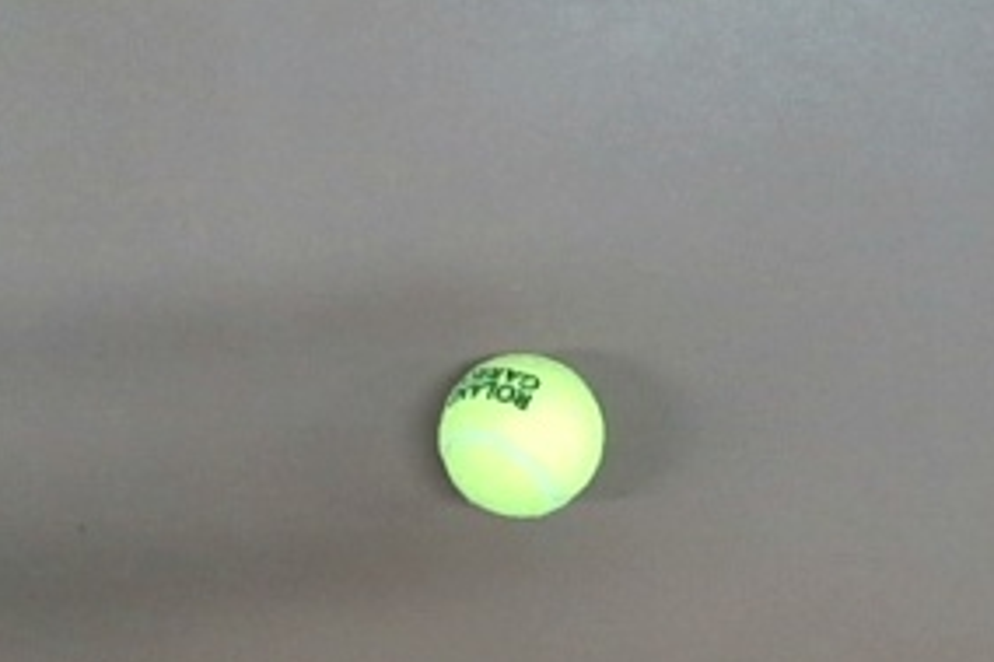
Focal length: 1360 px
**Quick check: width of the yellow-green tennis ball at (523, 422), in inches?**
2.6 in

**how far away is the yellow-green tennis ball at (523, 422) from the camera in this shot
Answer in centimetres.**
53.9 cm

